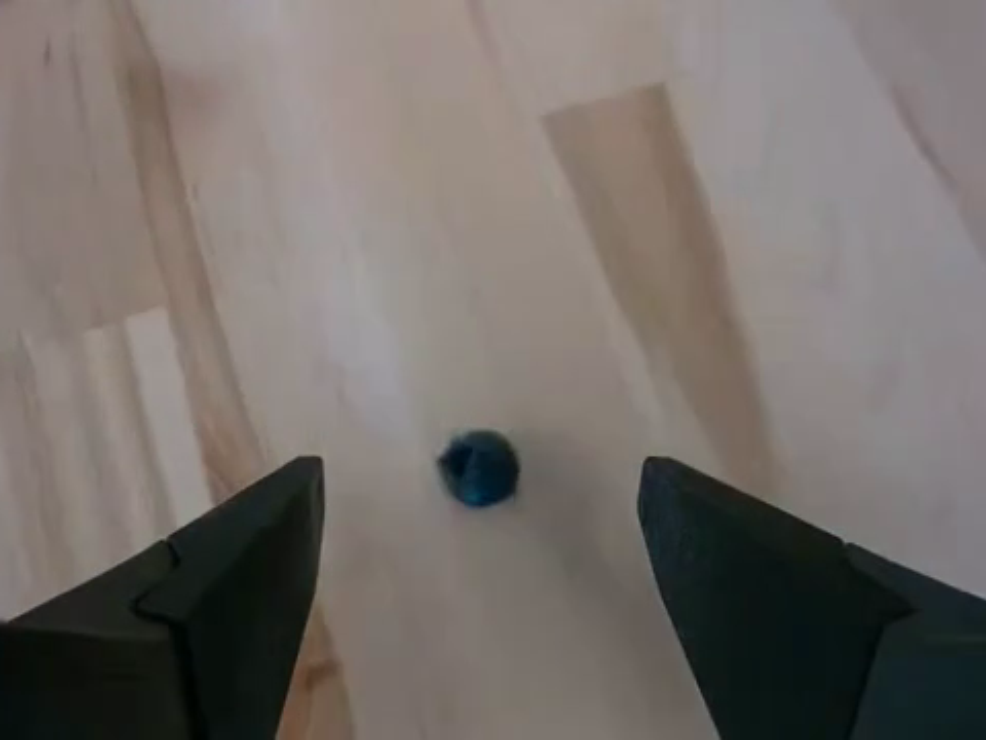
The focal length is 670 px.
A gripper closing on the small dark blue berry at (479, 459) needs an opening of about 0.016 m.
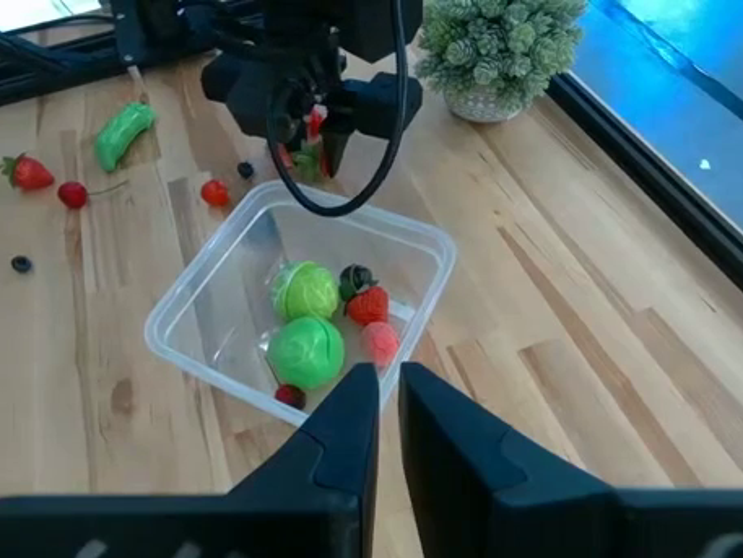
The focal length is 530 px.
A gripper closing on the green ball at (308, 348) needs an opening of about 0.052 m.
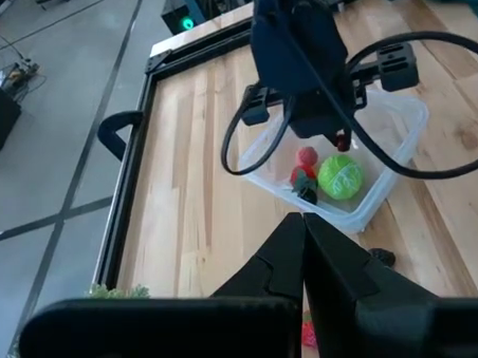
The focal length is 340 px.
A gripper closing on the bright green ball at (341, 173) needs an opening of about 0.051 m.
